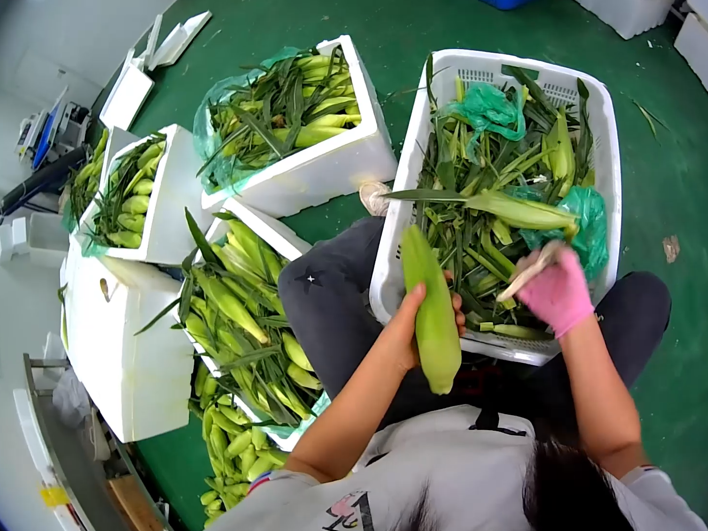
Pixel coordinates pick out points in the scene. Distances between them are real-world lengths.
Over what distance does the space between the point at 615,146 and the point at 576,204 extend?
0.633ft

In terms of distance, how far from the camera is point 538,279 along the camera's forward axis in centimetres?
42.0

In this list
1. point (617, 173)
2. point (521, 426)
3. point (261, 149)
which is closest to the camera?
point (521, 426)

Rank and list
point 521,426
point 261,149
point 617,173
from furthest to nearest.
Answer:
point 261,149, point 617,173, point 521,426

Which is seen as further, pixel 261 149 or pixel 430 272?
pixel 261 149

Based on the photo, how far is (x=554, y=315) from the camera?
345mm

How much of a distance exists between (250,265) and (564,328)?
738 millimetres

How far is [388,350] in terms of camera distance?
0.379 meters

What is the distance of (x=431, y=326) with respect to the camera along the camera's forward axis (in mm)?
364

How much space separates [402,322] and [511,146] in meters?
0.528

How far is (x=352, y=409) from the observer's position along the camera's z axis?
36.4 centimetres

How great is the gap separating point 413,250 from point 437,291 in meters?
0.062

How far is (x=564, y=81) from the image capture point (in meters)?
0.488

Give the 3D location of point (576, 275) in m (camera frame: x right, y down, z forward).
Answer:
(0.312, 0.017, 0.335)

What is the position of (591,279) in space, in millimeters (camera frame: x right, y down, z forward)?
(461, 32, 446)

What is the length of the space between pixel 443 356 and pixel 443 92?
26.61 inches

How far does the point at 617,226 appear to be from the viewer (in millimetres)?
411

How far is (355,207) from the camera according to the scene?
1036 millimetres

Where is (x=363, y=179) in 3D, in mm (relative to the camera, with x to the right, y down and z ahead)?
(30, -275, 925)

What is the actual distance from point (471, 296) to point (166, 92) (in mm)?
2451

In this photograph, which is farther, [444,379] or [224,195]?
[224,195]

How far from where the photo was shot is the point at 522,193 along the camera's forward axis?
55.6 cm
